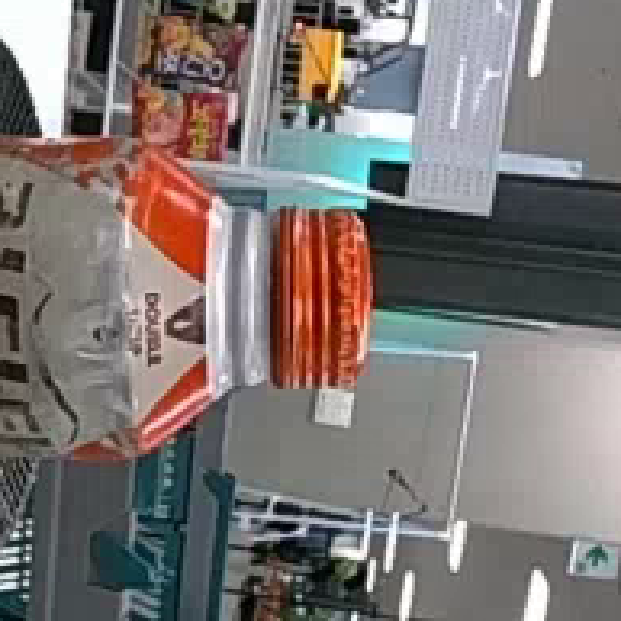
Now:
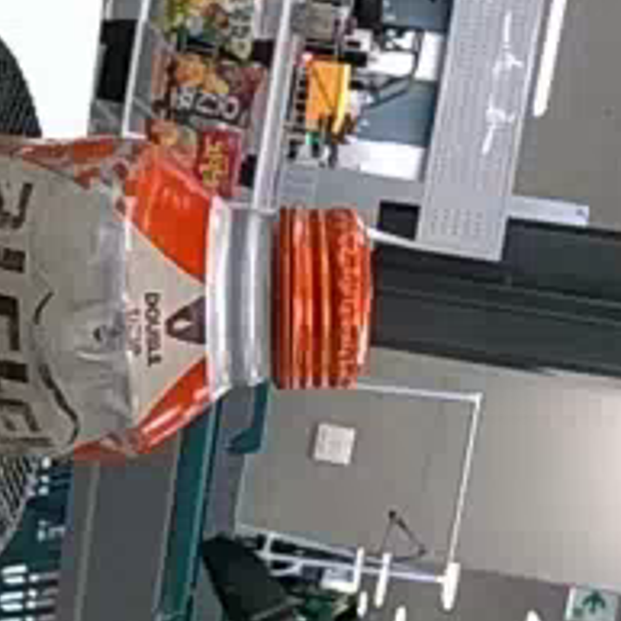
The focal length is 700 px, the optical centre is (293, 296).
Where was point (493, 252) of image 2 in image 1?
[484, 207]
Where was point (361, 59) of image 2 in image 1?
[354, 27]
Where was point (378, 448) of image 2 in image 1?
[377, 410]
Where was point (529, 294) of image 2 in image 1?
[518, 247]
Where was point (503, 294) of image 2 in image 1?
[493, 248]
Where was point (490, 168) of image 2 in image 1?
[479, 127]
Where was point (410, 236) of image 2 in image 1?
[400, 194]
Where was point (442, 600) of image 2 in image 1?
[449, 560]
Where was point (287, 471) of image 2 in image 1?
[289, 434]
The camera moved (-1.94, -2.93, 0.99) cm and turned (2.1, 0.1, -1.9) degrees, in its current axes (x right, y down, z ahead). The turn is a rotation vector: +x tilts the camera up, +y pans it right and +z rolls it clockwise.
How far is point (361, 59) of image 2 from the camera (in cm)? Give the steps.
Same point in image 1: (354, 27)
Lens distortion: small
With the camera's turn undone = (354, 27) rotated by (-2.1, -0.1, 1.9) degrees = (360, 58)
Disparity in x = 360 - 361 = -1 px, too small to triangulate
Estimated depth ≈ 937.6 cm
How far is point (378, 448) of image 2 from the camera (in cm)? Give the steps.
Same point in image 1: (377, 410)
Lens distortion: small
With the camera's turn undone = (377, 410) rotated by (-2.1, -0.1, 1.9) degrees = (372, 439)
Disparity in y = 439 - 448 = -9 px, too small to triangulate
Estimated depth ≈ 236.6 cm
